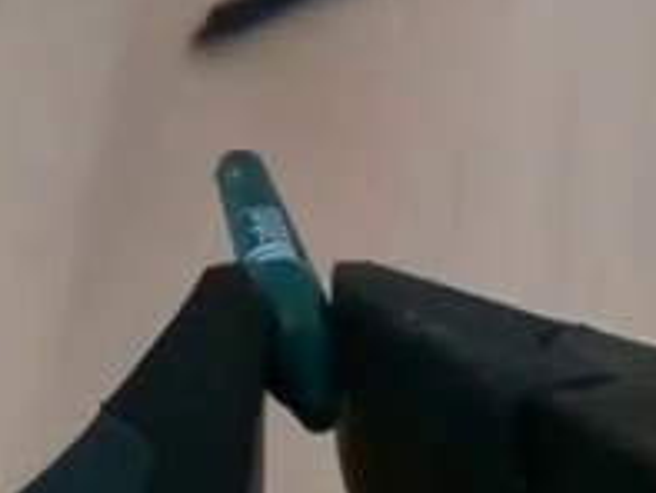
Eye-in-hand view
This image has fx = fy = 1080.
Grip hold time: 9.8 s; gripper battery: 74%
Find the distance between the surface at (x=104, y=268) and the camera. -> 32.8 centimetres
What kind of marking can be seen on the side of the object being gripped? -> White printed lettering and stripes
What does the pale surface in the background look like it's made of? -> It looks like it's made of light wood or a wood-look laminate.
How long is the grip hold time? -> The grip hold time is 9.8 s.
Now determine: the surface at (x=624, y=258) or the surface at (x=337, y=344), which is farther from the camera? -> The surface at (x=624, y=258)
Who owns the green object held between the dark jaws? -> Can't tell from the photo
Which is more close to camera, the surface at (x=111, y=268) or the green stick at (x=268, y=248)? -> The green stick at (x=268, y=248)
